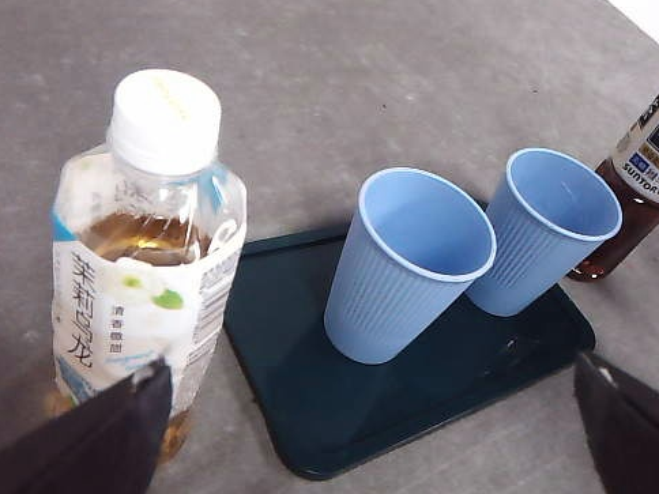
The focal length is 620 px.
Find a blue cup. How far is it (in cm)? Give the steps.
Position in the image: (421, 238)
Endpoints: (325, 321), (462, 191)
Apparent span = sqrt((462 - 325)**2 + (321 - 191)**2) = 189 px
True span ~ 11.9 cm
Distance from the camera = focal length * true span / apparent span = 620 * 11.9 / 189 = 39.0 cm
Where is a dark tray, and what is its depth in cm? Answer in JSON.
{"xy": [335, 411], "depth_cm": 36.7}
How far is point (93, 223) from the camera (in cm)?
19.0
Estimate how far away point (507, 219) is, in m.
0.405
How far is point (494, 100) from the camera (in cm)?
69.7
